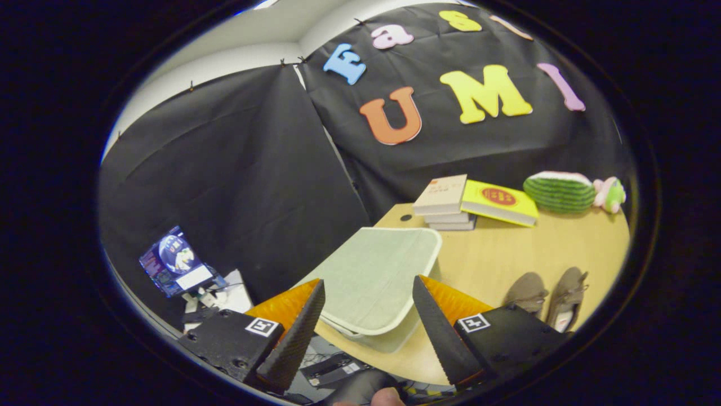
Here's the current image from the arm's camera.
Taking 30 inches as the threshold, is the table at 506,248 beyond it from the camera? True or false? False.
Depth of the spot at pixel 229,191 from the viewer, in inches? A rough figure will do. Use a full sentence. In this image, the depth of the spot at pixel 229,191 is roughly 32 inches.
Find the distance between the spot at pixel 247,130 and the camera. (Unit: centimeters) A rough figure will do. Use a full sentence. The spot at pixel 247,130 is at a depth of 83 centimeters.
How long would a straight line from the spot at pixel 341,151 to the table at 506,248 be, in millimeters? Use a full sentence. Going straight from the spot at pixel 341,151 to the table at 506,248 covers 1096 millimeters.
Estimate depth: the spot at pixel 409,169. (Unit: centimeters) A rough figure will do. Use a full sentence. Measured from the camera, the spot at pixel 409,169 is 95 centimeters away.
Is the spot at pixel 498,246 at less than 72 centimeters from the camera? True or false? True.
